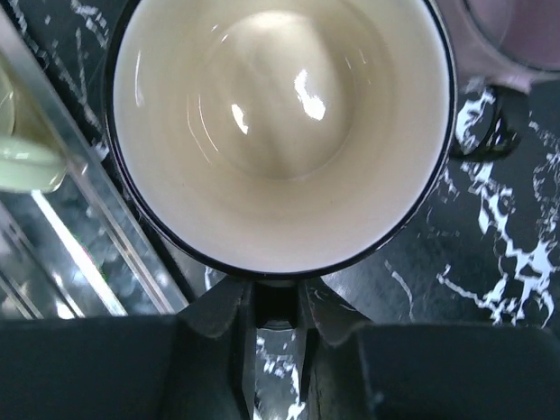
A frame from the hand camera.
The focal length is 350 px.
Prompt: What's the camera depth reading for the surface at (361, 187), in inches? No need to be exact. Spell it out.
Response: four inches

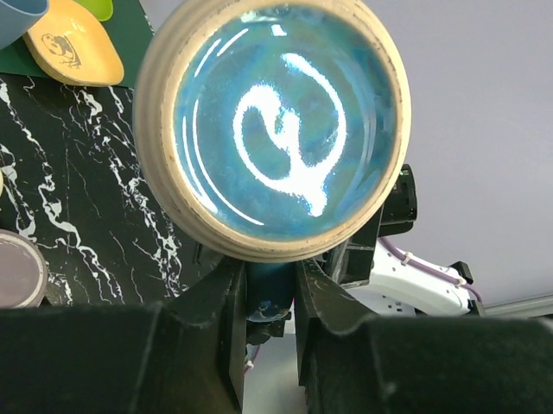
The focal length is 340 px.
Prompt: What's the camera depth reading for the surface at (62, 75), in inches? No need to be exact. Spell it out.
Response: eighteen inches

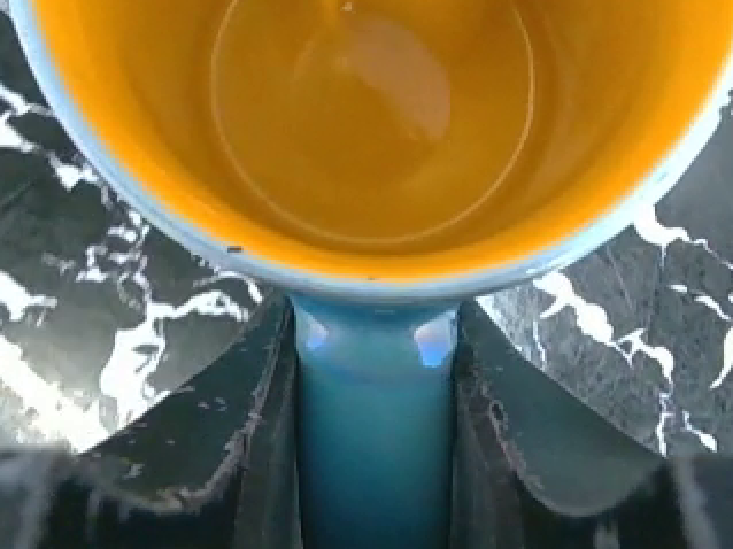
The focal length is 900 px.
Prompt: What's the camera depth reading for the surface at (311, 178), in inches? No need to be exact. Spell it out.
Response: six inches

